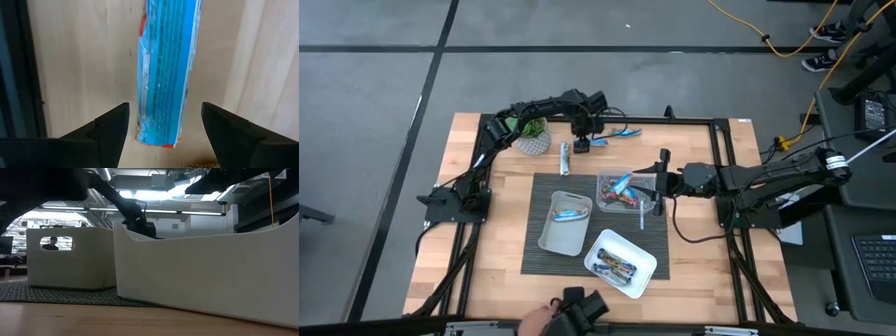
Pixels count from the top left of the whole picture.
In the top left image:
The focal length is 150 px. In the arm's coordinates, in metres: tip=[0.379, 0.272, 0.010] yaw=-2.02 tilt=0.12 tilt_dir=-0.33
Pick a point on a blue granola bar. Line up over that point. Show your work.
Blue granola bar: at (164, 70)
Spot straight below the gripper: (164, 111)
Error right in the picture ~ -0.002 m
Error up in the picture ~ 0.032 m
Picture right, in the arm's axes = (cos(yaw), sin(yaw)) = (cos(-2.02), sin(-2.02)) = (-0.434, -0.901)
Picture up, in the arm's axes = (-sin(yaw), cos(yaw)) = (0.901, -0.434)
Move = error right * picture right + error up * picture up = -0.002 * (-0.434, -0.901) + 0.032 * (0.901, -0.434) = (0.030, -0.012) m
Target = tip + move = (0.379, 0.272) + (0.030, -0.012) = (0.409, 0.260) m
Length of the move = sqrt(0.030**2 + (-0.012)**2) = 0.032 m
Lined up to begin with (within 0.02 m)? 0.032 >= 0.02, so no
